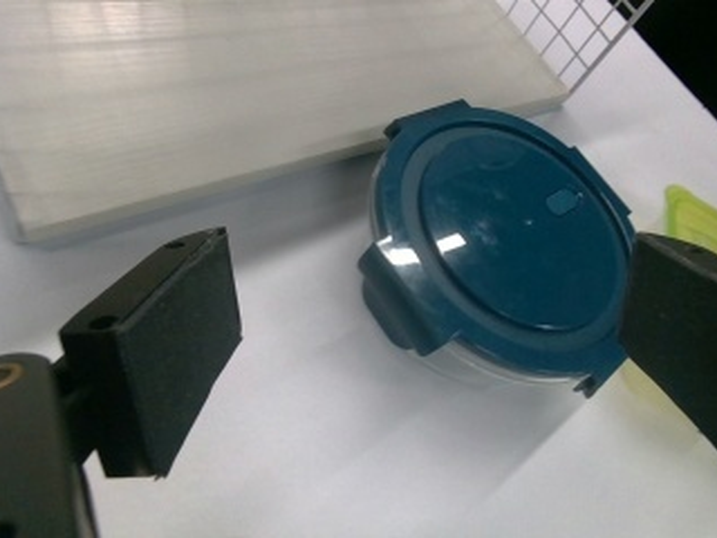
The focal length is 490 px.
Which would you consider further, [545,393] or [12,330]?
[545,393]

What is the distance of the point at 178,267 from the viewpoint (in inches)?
3.37

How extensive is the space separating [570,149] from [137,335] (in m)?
0.255

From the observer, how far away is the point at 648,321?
0.294 ft

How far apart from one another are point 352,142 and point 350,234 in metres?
0.059

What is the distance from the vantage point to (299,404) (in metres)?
0.225

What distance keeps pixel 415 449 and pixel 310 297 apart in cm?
9.1

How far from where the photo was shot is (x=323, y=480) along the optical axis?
0.212 m

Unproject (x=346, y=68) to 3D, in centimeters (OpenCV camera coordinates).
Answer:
(-0.8, -13.3, 32.3)

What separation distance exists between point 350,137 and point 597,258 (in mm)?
157

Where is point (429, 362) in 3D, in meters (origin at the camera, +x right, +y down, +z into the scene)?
(0.037, 0.049, 0.253)

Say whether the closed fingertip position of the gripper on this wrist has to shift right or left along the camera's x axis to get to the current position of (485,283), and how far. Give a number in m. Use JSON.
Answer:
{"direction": "right", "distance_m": 0.034}

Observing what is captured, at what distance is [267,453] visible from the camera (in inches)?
8.30

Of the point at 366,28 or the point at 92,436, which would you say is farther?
the point at 366,28

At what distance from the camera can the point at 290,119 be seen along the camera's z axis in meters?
0.287

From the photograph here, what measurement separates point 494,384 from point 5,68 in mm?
290

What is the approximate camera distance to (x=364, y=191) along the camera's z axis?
0.974 ft

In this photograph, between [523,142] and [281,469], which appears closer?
[281,469]

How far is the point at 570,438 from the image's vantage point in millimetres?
258

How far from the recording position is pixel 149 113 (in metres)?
0.259

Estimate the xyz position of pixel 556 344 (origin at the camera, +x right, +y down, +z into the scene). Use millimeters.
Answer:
(84, 32, 199)

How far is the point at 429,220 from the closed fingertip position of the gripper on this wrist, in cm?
9.9

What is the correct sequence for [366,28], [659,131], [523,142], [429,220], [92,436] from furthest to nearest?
[659,131] → [366,28] → [523,142] → [429,220] → [92,436]

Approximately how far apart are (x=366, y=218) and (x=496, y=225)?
9.1 cm

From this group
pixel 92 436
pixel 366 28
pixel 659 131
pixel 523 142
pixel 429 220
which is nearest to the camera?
pixel 92 436

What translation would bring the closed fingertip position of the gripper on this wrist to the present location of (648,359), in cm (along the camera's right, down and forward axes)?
(3.8, 1.6, -2.0)

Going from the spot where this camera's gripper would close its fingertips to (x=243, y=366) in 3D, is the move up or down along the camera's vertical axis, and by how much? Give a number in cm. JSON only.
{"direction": "down", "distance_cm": 4.2}
